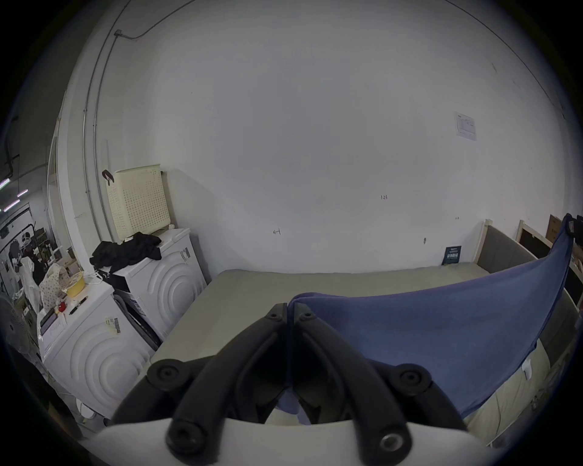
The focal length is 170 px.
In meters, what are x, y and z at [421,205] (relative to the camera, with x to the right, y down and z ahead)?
(0.782, -0.172, 0.848)

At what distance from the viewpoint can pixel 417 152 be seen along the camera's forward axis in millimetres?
738

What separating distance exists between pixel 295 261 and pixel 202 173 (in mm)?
849

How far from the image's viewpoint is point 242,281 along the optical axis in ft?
3.337

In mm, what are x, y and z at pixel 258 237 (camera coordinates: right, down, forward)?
(-213, 25, 1096)

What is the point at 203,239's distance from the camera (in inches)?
46.43

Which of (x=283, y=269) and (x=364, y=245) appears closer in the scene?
(x=364, y=245)

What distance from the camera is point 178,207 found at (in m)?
1.109

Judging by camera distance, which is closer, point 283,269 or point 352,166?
point 352,166

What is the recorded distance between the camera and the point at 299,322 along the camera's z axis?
86 millimetres

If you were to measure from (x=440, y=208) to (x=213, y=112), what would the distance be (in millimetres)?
1553

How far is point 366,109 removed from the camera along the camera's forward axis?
711 millimetres

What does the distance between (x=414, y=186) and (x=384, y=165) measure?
23.3cm

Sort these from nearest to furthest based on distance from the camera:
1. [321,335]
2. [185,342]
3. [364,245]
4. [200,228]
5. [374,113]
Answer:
[321,335] → [185,342] → [374,113] → [364,245] → [200,228]

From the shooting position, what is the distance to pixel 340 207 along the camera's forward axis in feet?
3.087

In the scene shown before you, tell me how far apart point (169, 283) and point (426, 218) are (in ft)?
5.279

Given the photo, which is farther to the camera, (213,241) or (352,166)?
(213,241)

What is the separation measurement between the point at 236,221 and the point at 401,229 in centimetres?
104.6

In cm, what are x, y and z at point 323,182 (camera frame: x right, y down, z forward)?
(17.0, -28.3, 90.5)

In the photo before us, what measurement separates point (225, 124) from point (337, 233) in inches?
37.33

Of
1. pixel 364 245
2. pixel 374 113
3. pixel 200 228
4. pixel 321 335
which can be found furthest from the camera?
pixel 200 228

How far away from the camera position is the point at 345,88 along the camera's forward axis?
68.0 cm

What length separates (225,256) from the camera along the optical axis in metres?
1.203
